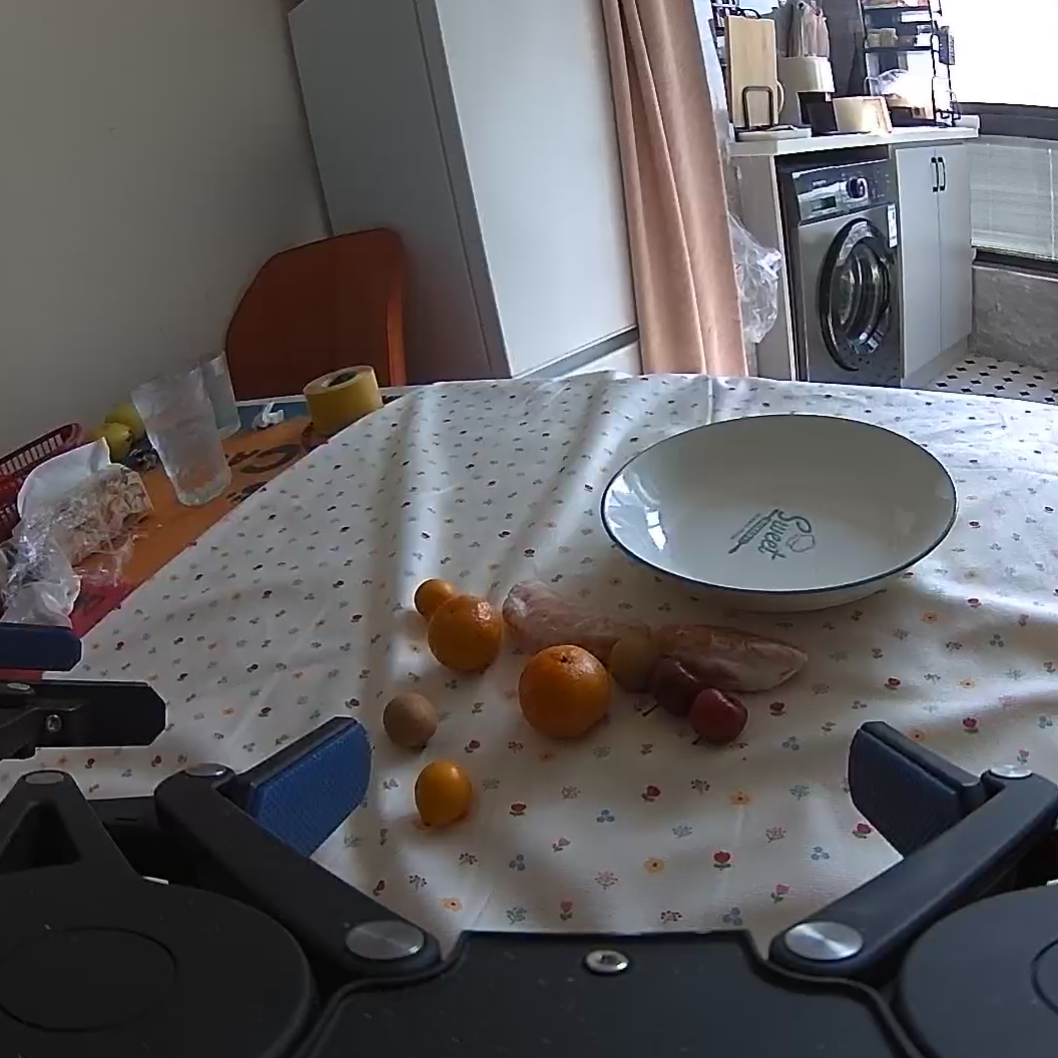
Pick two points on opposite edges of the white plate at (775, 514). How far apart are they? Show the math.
Physical size ~ 20.2 cm
Opposite edges: (602, 519), (956, 507)
Size in the image = sqrt((956 - 602)**2 + (519 - 507)**2) = 354 px
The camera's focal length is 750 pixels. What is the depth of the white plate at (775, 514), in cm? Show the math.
Depth = focal length * physical size / size in the image = 750 * 20.2 / 354 = 42.8 cm
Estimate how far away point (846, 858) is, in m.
0.257
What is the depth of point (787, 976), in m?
0.052
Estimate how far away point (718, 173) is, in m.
1.369
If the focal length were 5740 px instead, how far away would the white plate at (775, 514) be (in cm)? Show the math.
Depth = focal length * physical size / size in the image = 5740 * 20.2 / 354 = 327.5 cm
